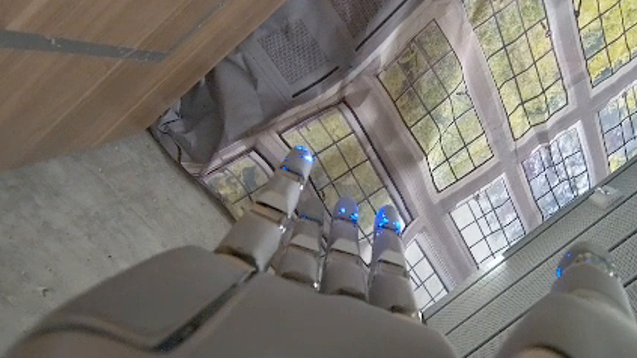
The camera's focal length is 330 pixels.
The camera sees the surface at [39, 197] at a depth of 54.8 cm.
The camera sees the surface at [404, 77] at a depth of 75.2 cm.
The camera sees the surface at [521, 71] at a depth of 72.8 cm.
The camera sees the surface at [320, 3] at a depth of 78.2 cm.
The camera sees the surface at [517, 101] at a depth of 75.2 cm.
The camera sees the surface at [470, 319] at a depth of 166.0 cm.
